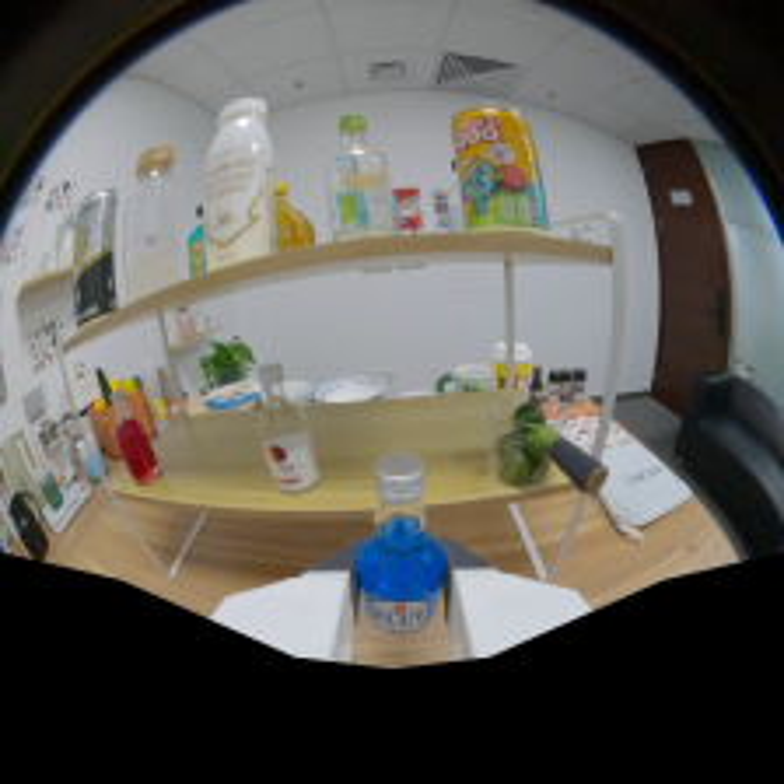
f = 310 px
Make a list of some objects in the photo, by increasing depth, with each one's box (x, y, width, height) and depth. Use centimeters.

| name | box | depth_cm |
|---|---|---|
| yellow can | [452, 108, 98, 123] | 12.4 |
| clear glass bottle | [329, 116, 67, 126] | 13.9 |
| white bottle | [203, 98, 73, 175] | 14.5 |
| clear glass bottle | [259, 364, 59, 130] | 20.4 |
| clear glass bottle | [273, 182, 42, 70] | 24.8 |
| green mug | [434, 364, 63, 32] | 65.1 |
| green potted plant | [200, 336, 56, 60] | 131.6 |

